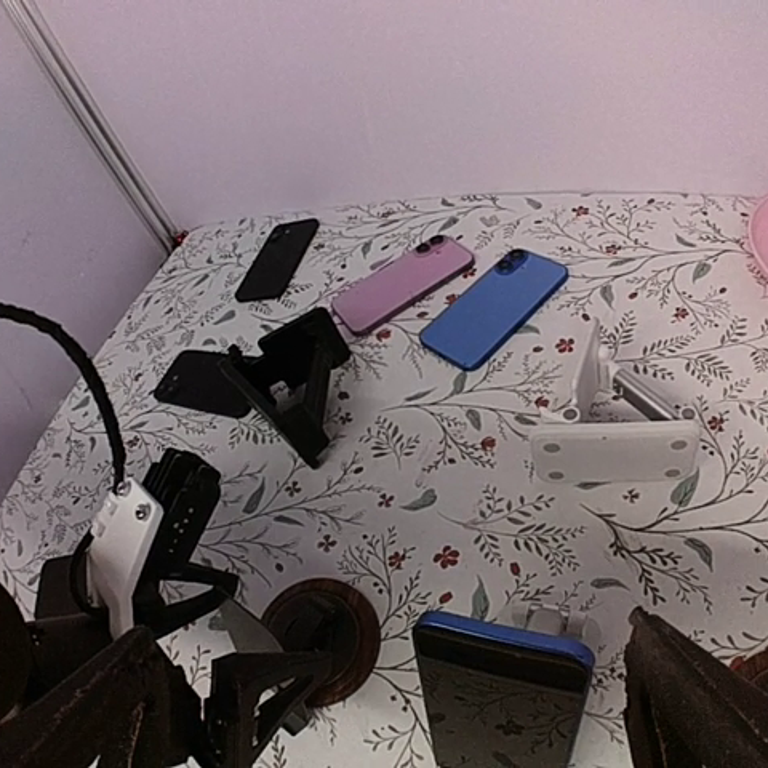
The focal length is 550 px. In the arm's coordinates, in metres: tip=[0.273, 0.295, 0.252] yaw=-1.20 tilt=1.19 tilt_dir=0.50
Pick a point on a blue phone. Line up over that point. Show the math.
Blue phone: at (504, 688)
Going straight down, the gripper lands at: (505, 720)
Gap right in the image ≈ 0.003 m
Gap up in the image ≈ 0.012 m
Image right, in the arm's axes = (cos(yaw), sin(yaw)) = (cos(-1.20), sin(-1.20)) = (0.362, -0.932)
Image up, in the arm's axes = (-sin(yaw), cos(yaw)) = (0.932, 0.362)
Move = gap right × image right + gap up × image up = 0.003 × (0.362, -0.932) + 0.012 × (0.932, 0.362) = (0.012, 0.002) m
Target = tip + move = (0.273, 0.295) + (0.012, 0.002) = (0.285, 0.297) m
Distance to move = √(0.012² + 0.002²) = 0.012 m
Lined up before moving (within 0.02 m)? 0.012 < 0.02, so yes
